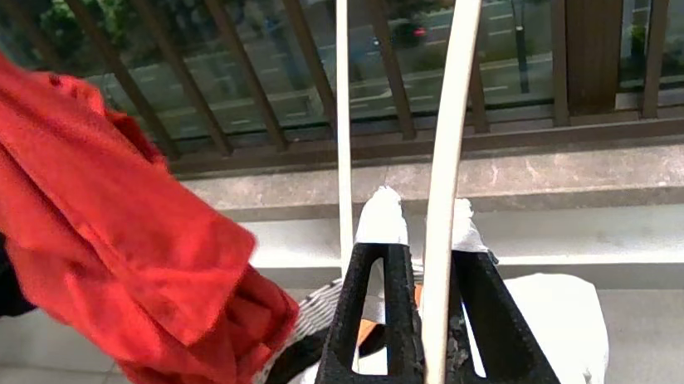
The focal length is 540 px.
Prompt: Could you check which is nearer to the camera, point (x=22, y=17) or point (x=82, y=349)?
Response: Point (x=22, y=17).

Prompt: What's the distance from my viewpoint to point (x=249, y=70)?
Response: 956 mm.

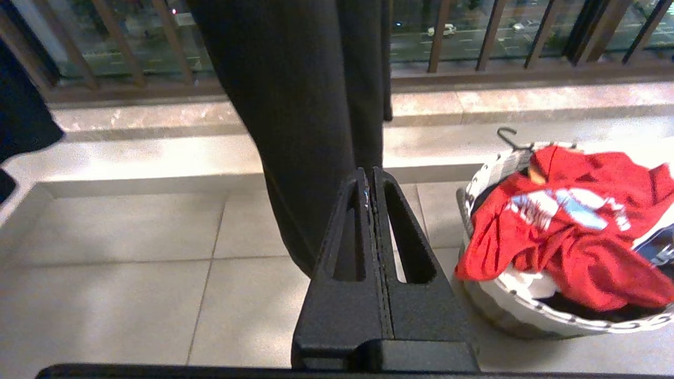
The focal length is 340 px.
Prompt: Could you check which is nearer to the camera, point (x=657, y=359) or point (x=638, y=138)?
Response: Point (x=657, y=359).

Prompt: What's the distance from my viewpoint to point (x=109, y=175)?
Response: 1006 mm.

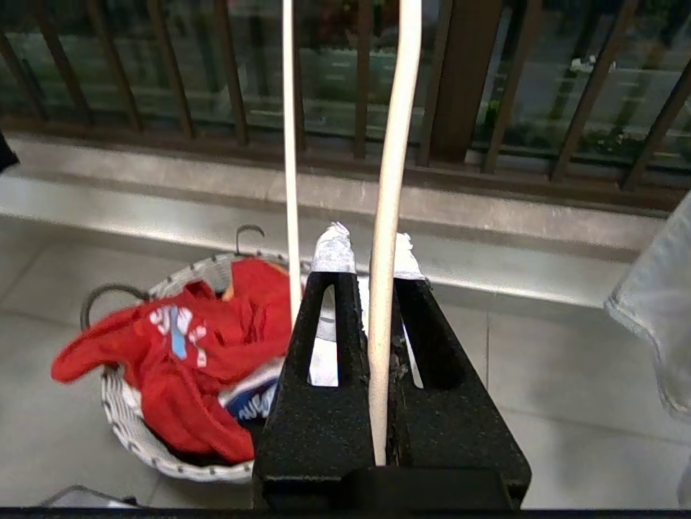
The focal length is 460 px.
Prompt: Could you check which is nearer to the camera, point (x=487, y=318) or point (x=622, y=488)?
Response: Point (x=622, y=488).

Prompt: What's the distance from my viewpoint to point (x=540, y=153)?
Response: 907 mm.

